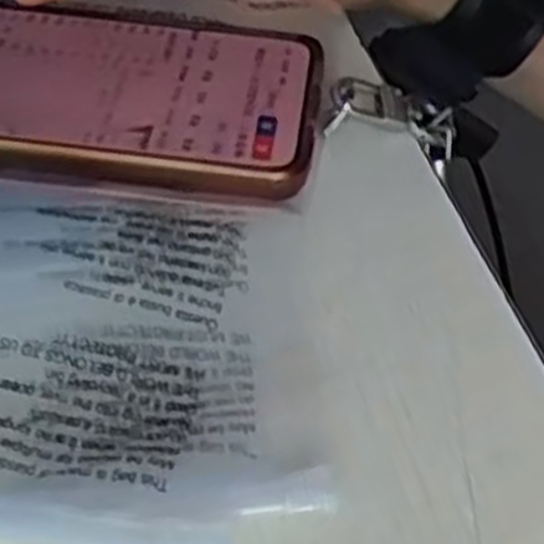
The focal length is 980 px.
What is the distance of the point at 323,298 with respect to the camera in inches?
10.21

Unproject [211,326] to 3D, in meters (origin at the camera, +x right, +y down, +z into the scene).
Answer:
(-0.015, 0.013, 0.243)

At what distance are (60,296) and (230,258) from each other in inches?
1.75

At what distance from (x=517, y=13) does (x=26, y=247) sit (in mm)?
209

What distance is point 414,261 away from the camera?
27.3 cm

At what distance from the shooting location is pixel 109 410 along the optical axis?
8.85 inches

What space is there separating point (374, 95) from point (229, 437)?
0.466 ft

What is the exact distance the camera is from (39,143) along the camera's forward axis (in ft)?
0.937

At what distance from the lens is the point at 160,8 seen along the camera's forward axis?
0.362 meters

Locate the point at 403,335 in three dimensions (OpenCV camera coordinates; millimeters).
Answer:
(34, 17, 255)

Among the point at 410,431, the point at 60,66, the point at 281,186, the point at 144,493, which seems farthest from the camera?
the point at 60,66

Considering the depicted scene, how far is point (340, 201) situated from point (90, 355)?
92 mm

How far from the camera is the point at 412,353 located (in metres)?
0.251

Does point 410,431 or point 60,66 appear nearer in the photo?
point 410,431

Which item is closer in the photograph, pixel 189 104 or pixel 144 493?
pixel 144 493

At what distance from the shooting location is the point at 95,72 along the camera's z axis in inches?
12.27

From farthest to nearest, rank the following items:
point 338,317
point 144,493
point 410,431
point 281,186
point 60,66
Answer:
point 60,66 > point 281,186 > point 338,317 > point 410,431 > point 144,493

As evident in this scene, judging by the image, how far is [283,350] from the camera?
0.805 ft

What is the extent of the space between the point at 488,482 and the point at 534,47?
207 mm

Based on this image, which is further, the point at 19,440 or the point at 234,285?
the point at 234,285

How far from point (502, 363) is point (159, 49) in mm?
155

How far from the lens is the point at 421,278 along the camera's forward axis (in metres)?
0.269

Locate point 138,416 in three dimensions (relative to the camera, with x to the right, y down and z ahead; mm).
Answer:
(-31, 34, 225)
